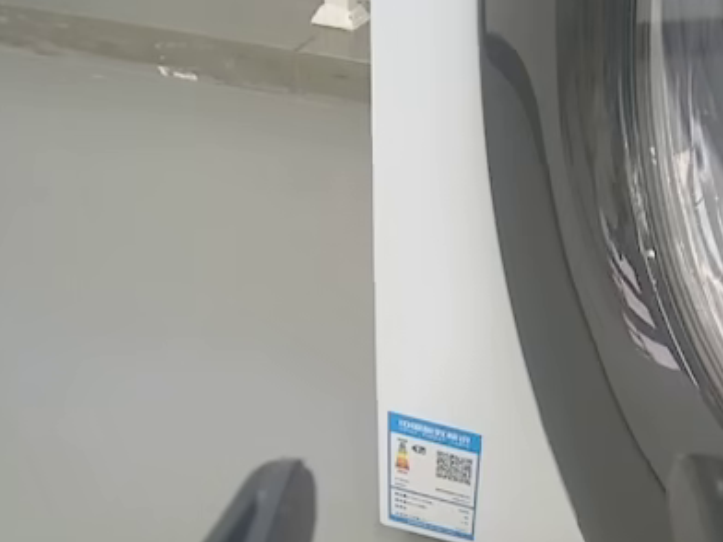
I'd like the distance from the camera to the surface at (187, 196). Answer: 1115 mm
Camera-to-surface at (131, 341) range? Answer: 887 mm
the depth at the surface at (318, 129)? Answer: 1263 mm
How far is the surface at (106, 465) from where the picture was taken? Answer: 754 mm
